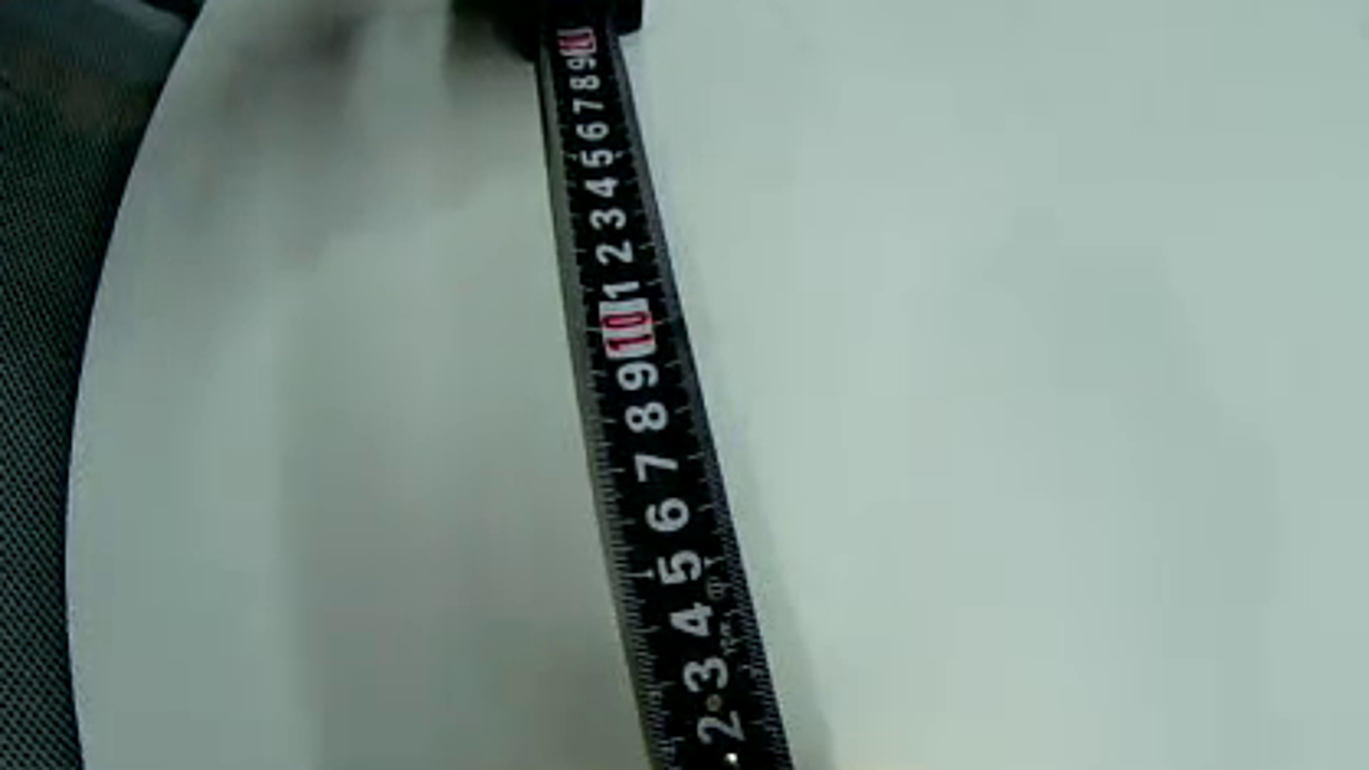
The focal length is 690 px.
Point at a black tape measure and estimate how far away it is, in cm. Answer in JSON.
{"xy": [682, 594], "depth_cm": 11.7}
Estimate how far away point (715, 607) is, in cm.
11.8
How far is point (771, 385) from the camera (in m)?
0.144
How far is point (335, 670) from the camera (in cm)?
13.2
